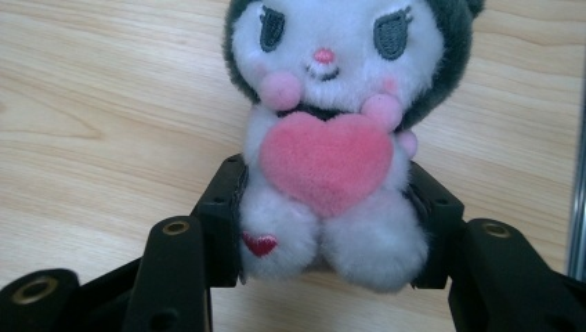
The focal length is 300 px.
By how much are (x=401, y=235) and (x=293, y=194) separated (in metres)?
0.03

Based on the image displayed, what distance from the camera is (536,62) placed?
15.9cm

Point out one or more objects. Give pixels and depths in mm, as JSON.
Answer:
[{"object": "small plush toy", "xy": [332, 130], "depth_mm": 66}]

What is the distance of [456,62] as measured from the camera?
0.07m

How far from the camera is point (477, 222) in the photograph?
0.239 ft

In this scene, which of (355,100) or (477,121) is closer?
(355,100)

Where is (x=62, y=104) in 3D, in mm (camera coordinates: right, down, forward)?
(-110, -29, 143)

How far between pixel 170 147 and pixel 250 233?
0.09 meters

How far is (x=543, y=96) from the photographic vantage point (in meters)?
0.16

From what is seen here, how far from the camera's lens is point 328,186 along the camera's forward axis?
0.212 ft

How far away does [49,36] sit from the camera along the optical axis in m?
0.15

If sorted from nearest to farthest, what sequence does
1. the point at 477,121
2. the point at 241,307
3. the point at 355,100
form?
1. the point at 355,100
2. the point at 241,307
3. the point at 477,121

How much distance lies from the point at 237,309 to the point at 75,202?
8.9 cm

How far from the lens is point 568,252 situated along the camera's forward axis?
0.473ft

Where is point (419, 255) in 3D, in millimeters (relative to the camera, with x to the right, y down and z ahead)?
(30, 21, 70)

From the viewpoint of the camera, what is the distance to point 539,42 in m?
0.16

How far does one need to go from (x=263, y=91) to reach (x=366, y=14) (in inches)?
1.08
